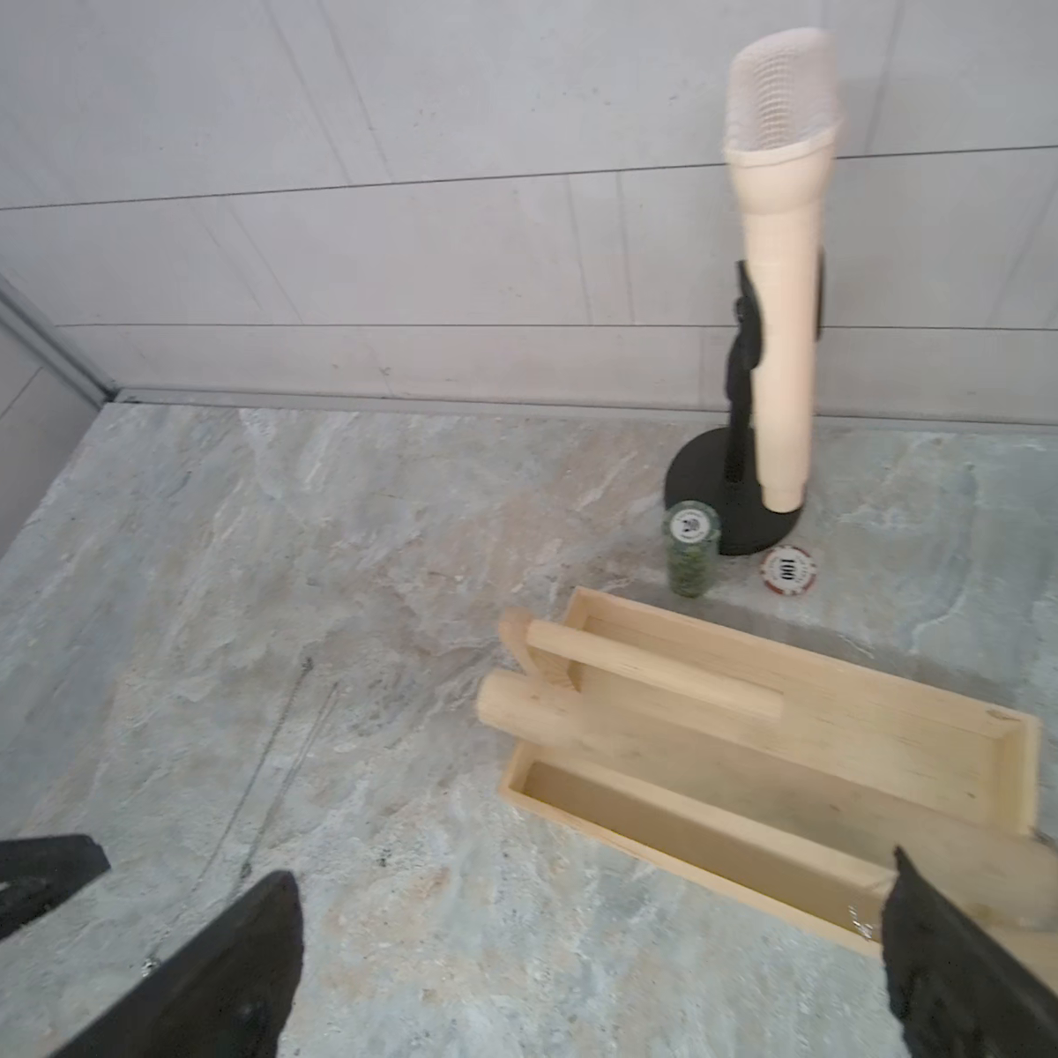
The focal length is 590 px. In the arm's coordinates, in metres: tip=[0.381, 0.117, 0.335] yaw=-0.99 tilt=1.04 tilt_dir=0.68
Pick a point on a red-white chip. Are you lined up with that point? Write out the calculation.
Red-white chip: at (790, 567)
Where the gripper would land if lowered straight down: (677, 950)
Gap right in the picture: about 0.105 m
Gap up in the picture: about 0.237 m
Picture right, in the arm's axes = (cos(yaw), sin(yaw)) = (cos(-0.99), sin(-0.99)) = (0.549, -0.836)
Picture up, in the arm's axes = (-sin(yaw), cos(yaw)) = (0.836, 0.549)
Move = gap right * picture right + gap up * picture up = 0.105 * (0.549, -0.836) + 0.237 * (0.836, 0.549) = (0.256, 0.042) m
Goal = tip + move = (0.381, 0.117) + (0.256, 0.042) = (0.637, 0.159) m
Length of the move = sqrt(0.256^2 + 0.042^2) = 0.259 m
Lined up (within 0.02 m)? 0.259 >= 0.02, so no
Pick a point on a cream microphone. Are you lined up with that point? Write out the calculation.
Cream microphone: at (784, 104)
Where the gripper would land if lowered straight down: (677, 950)
Gap right in the picture: about 0.076 m
Gap up in the picture: about 0.263 m
Picture right, in the arm's axes = (cos(yaw), sin(yaw)) = (cos(-0.99), sin(-0.99)) = (0.549, -0.836)
Picture up, in the arm's axes = (-sin(yaw), cos(yaw)) = (0.836, 0.549)
Move = gap right * picture right + gap up * picture up = 0.076 * (0.549, -0.836) + 0.263 * (0.836, 0.549) = (0.262, 0.081) m
Goal = tip + move = (0.381, 0.117) + (0.262, 0.081) = (0.643, 0.198) m
Length of the move = sqrt(0.262^2 + 0.081^2) = 0.274 m
Lined up (within 0.02 m)? 0.274 >= 0.02, so no
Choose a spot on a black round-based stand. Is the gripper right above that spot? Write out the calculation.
Black round-based stand: at (696, 479)
Where the gripper would land if lowered straight down: (677, 950)
Gap right in the picture: about 0.040 m
Gap up in the picture: about 0.313 m
Picture right, in the arm's axes = (cos(yaw), sin(yaw)) = (cos(-0.99), sin(-0.99)) = (0.549, -0.836)
Picture up, in the arm's axes = (-sin(yaw), cos(yaw)) = (0.836, 0.549)
Move = gap right * picture right + gap up * picture up = 0.040 * (0.549, -0.836) + 0.313 * (0.836, 0.549) = (0.284, 0.138) m
Goal = tip + move = (0.381, 0.117) + (0.284, 0.138) = (0.665, 0.255) m
Length of the move = sqrt(0.284^2 + 0.138^2) = 0.316 m
Lined up (within 0.02 m)? 0.316 >= 0.02, so no
